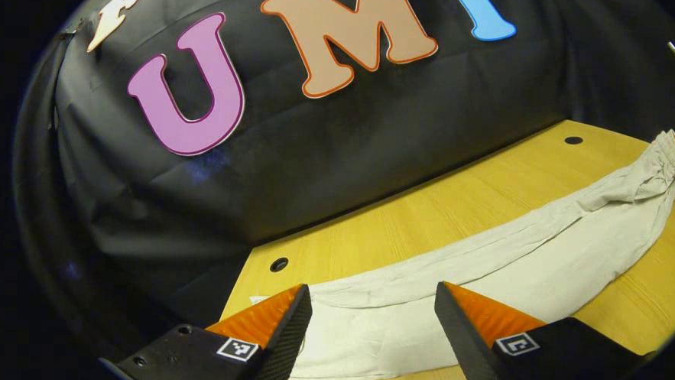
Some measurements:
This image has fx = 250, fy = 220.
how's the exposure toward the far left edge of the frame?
very dark, almost black
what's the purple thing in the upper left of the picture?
It's a big cut-out letter U on the black backdrop.
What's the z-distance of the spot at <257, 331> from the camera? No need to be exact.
Around 91mm.
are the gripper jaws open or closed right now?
The jaws are open, with a clear gap between them.
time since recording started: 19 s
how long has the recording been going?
19 s
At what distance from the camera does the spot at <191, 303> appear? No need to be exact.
It's roughly 614mm from the lens.
